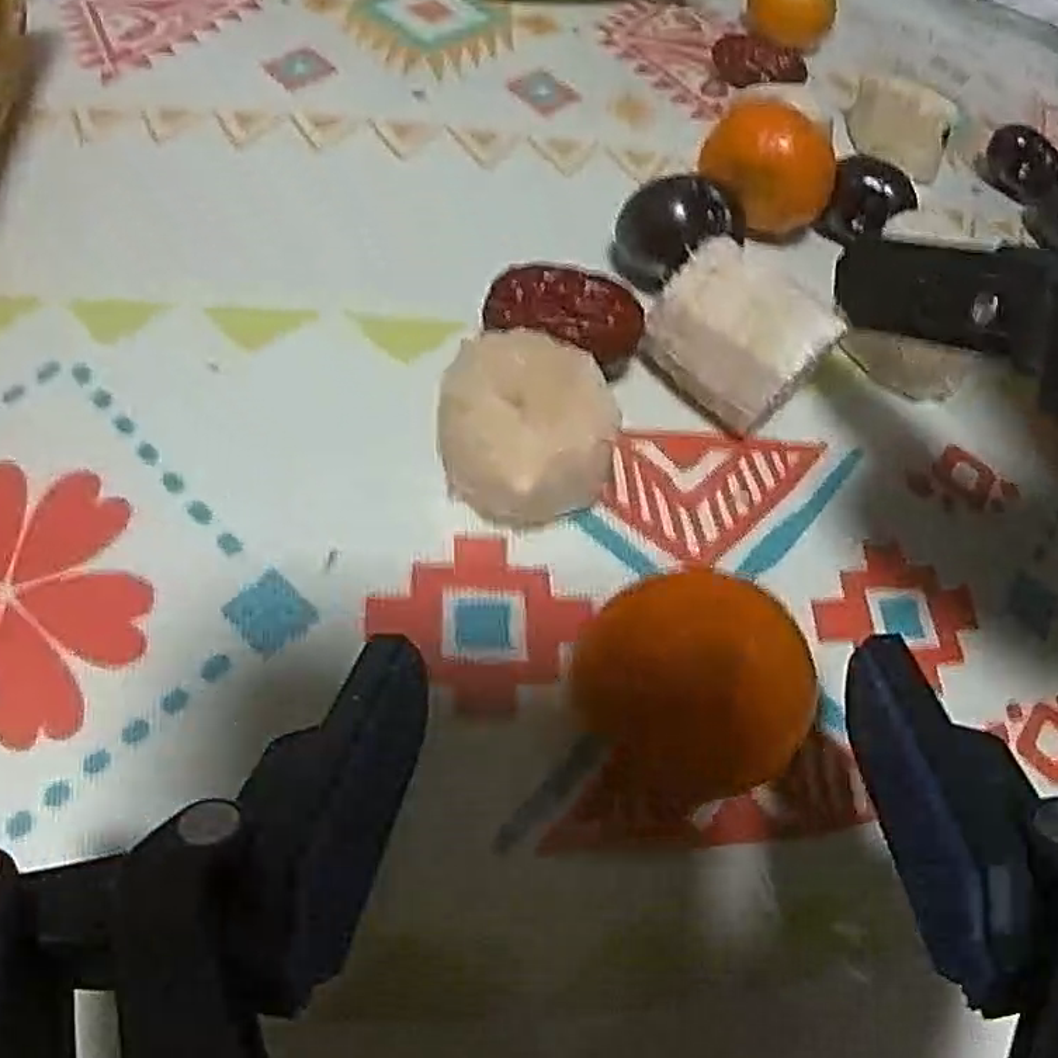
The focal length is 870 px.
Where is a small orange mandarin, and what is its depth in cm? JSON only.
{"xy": [696, 668], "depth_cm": 11.4}
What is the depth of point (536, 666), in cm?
13.5
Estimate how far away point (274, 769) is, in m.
0.081
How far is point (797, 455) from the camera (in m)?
0.177
